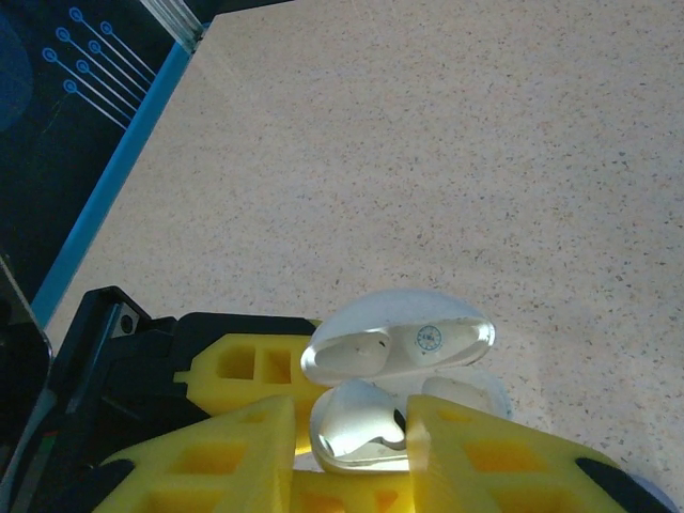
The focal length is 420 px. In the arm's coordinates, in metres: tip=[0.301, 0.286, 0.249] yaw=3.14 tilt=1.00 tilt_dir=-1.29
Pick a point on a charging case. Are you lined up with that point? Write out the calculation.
Charging case: pixel (401, 332)
Going straight down, the gripper lands at: (350, 416)
Offset right in the image ≈ 0.013 m
Offset up in the image ≈ 0.018 m
Image right, in the arm's axes = (cos(yaw), sin(yaw)) = (cos(3.14), sin(3.14)) = (-1.000, 0.002)
Image up, in the arm's axes = (-sin(yaw), cos(yaw)) = (-0.002, -1.000)
Move = offset right × image right + offset up × image up = 0.013 × (-1.000, 0.002) + 0.018 × (-0.002, -1.000) = (-0.013, -0.018) m
New position = tip + move = (0.301, 0.286) + (-0.013, -0.018) = (0.288, 0.268) m
Length of the move = √((-0.013)² + (-0.018)²) = 0.022 m
Lined up (within 0.02 m)? 0.022 ≥ 0.02, so no
